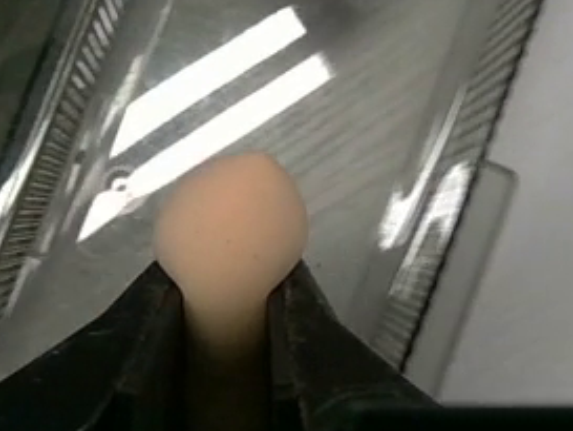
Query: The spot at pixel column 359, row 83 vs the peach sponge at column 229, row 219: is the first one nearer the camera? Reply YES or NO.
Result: NO
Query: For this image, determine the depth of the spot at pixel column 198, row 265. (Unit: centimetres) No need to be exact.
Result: 12 centimetres
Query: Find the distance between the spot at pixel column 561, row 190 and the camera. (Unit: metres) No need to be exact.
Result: 0.28 metres
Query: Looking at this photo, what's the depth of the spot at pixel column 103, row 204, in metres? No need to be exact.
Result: 0.28 metres
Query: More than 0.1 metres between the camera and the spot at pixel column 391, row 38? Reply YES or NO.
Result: YES
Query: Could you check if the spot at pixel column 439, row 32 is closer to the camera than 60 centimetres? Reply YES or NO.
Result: YES
